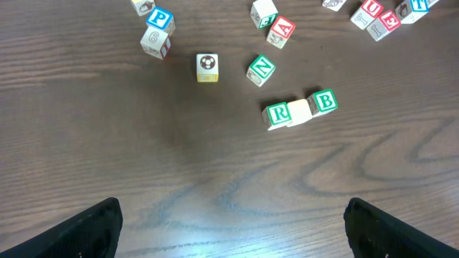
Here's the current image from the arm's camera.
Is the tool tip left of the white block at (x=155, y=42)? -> no
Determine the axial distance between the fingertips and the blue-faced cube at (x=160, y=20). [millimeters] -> 293 mm
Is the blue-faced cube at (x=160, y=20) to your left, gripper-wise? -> yes
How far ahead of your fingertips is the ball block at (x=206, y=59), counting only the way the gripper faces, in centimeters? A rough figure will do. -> 26 cm
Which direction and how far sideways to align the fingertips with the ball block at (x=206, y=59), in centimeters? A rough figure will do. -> left by 4 cm
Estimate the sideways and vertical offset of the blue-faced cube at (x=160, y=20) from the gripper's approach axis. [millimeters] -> left by 102 mm, up by 66 mm
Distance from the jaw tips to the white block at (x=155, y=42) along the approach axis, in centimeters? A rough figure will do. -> 27 cm
